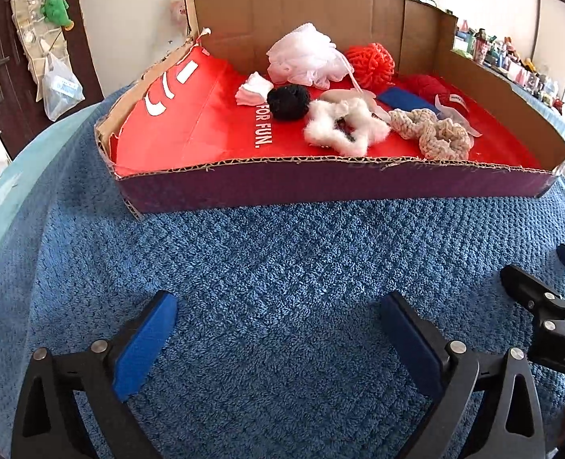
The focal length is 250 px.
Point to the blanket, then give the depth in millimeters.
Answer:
[279, 272], 117 millimeters

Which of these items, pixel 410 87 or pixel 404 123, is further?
pixel 410 87

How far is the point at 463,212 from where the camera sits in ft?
0.453

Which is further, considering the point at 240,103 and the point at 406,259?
the point at 240,103

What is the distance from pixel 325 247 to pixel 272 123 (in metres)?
0.126

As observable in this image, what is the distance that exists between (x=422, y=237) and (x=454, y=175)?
0.041 metres

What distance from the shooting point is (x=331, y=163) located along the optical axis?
0.341 ft

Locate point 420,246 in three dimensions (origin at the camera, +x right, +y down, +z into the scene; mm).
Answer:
(78, 10, 124)

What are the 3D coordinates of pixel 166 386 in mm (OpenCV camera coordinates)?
(-49, 67, 81)

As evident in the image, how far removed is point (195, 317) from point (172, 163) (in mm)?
95

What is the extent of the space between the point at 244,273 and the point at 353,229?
0.063m

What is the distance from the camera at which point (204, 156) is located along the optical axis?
0.522 feet

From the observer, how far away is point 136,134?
12.1cm

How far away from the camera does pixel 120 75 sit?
100.8cm

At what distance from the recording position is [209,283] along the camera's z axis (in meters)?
0.113

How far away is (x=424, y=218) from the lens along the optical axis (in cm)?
13.5

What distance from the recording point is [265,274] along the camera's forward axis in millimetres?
116

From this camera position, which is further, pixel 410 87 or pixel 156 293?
pixel 410 87
